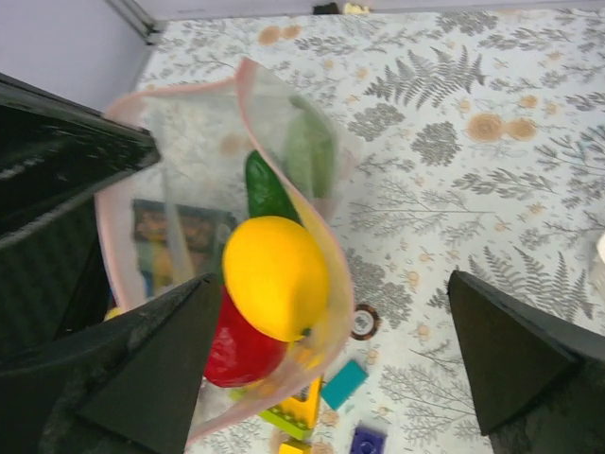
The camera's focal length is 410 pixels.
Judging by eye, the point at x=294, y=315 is 9.2 inches from the camera.
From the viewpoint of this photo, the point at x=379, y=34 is 23.1 inches away.
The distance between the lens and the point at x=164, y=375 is 4.2 inches.
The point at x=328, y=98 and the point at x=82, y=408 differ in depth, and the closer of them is the point at x=82, y=408.
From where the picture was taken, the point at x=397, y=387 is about 16.4 inches away.
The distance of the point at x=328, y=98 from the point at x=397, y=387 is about 15.4 inches.
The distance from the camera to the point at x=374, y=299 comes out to 17.9 inches.
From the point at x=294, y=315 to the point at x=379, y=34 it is 19.6 inches.
